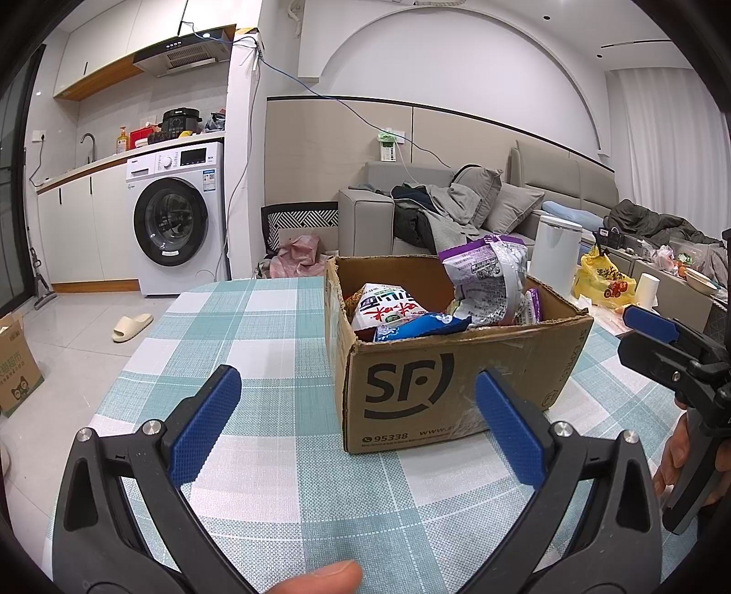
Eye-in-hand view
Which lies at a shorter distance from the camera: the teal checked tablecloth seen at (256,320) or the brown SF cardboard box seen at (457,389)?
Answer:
The brown SF cardboard box
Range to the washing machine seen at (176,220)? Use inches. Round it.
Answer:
Roughly 57 in
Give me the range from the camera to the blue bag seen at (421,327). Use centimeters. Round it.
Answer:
Roughly 18 cm
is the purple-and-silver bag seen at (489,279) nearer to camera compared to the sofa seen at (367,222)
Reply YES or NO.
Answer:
YES
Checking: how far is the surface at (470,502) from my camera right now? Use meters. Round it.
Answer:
Roughly 0.15 m
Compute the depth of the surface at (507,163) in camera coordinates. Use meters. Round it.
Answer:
Roughly 2.30 m
